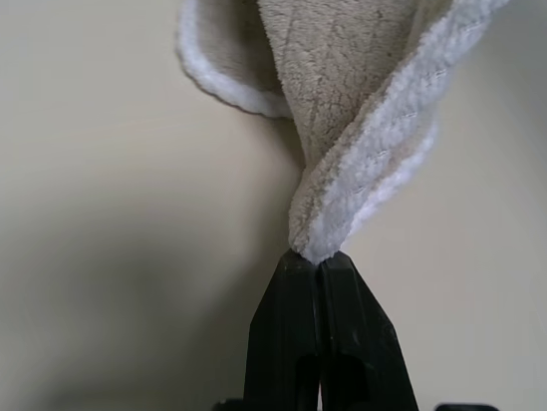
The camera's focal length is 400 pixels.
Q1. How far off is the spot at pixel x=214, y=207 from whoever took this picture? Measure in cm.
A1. 14 cm or so.

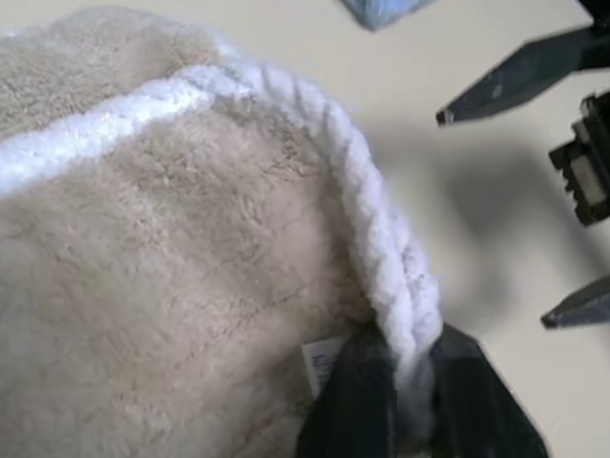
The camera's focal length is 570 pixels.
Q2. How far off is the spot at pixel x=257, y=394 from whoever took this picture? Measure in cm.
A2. 17 cm or so.

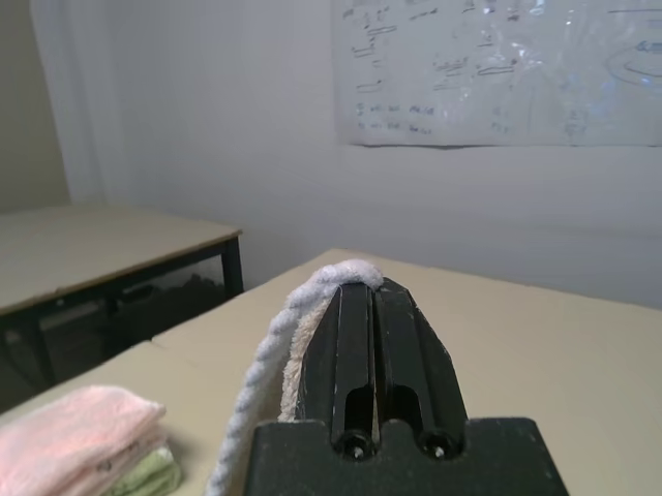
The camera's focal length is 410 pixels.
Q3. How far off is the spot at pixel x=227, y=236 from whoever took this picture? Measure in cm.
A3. 136 cm or so.

